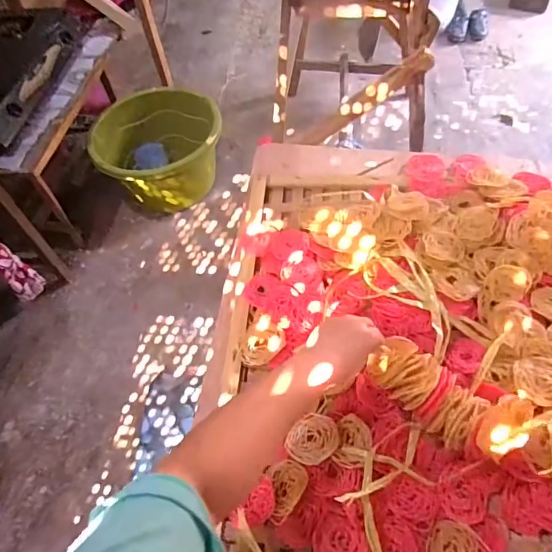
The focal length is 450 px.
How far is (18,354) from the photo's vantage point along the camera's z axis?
168.4 cm

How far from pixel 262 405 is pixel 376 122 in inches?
76.13

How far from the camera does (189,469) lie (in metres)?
0.38

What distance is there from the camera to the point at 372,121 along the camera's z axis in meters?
2.12

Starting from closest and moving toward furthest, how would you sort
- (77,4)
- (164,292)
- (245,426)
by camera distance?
(245,426)
(164,292)
(77,4)

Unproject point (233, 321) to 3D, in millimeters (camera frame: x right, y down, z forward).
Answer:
(-64, 68, 681)

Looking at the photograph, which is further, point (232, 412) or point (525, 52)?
point (525, 52)

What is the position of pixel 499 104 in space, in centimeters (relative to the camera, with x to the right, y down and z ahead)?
(102.5, -78.6, 208.0)

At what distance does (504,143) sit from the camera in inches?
77.60

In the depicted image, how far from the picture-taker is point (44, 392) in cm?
149.8

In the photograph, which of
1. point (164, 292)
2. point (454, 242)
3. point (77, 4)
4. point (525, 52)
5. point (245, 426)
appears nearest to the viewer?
point (245, 426)

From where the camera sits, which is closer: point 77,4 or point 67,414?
point 67,414

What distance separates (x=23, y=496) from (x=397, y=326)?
1281 mm

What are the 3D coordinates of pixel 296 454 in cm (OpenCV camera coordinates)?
(2.6, 22.1, 56.2)

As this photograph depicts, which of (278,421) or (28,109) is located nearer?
(278,421)

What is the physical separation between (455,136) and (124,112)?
141.9 cm

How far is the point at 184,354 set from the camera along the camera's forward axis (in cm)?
151.7

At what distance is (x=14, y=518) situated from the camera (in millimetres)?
1316

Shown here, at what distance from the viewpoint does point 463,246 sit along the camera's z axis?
0.69 meters

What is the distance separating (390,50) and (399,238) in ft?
5.42

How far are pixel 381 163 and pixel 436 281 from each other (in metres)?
0.29

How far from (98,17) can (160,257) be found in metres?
1.25

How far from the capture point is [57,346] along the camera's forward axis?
1.64 meters
